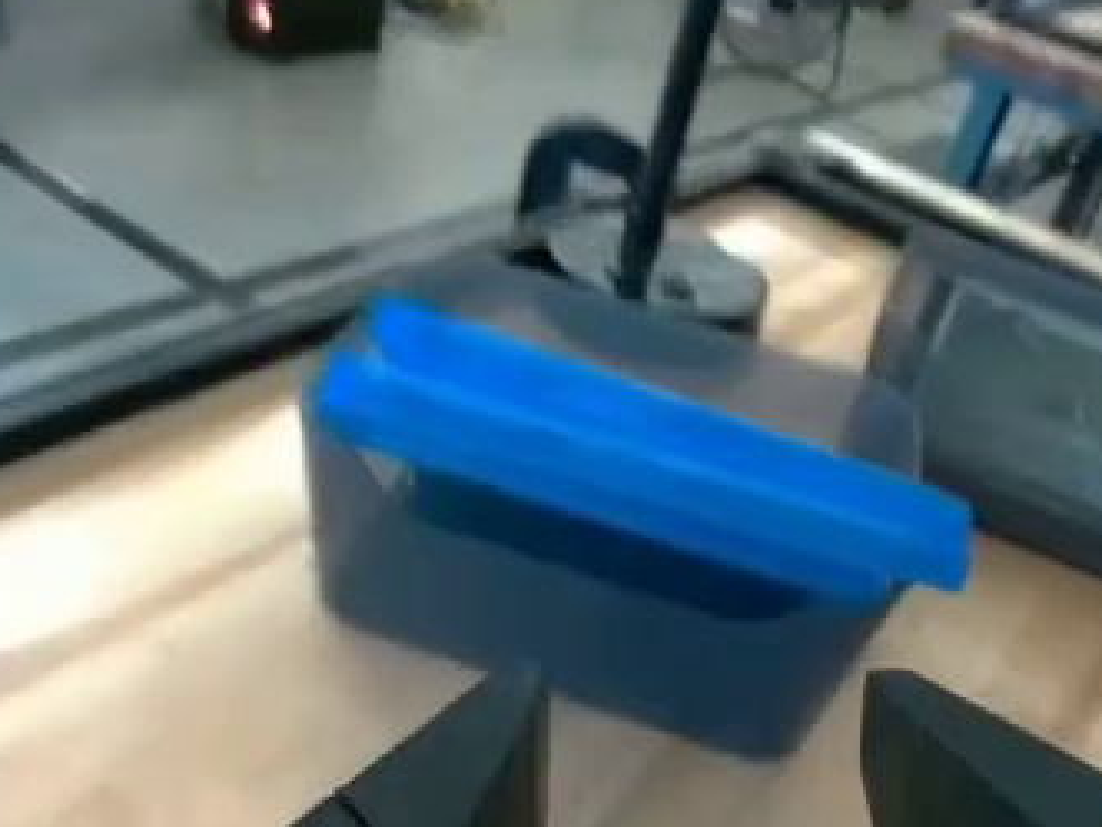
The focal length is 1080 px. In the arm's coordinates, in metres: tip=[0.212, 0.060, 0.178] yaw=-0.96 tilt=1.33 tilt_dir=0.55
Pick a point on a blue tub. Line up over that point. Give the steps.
Blue tub: pixel (615, 616)
Where the gripper would land: below the image
Offset right in the image ≈ 0.018 m
Offset up in the image ≈ 0.180 m
Image right, in the arm's axes = (cos(yaw), sin(yaw)) = (cos(-0.96), sin(-0.96)) = (0.574, -0.819)
Image up, in the arm's axes = (-sin(yaw), cos(yaw)) = (0.819, 0.574)
Move = offset right × image right + offset up × image up = 0.018 × (0.574, -0.819) + 0.180 × (0.819, 0.574) = (0.158, 0.089) m
Goal = tip + move = (0.212, 0.060) + (0.158, 0.089) = (0.370, 0.149) m
Distance to move = √(0.158² + 0.089²) = 0.181 m
Already lined up (within 0.02 m)? 0.181 ≥ 0.02, so no
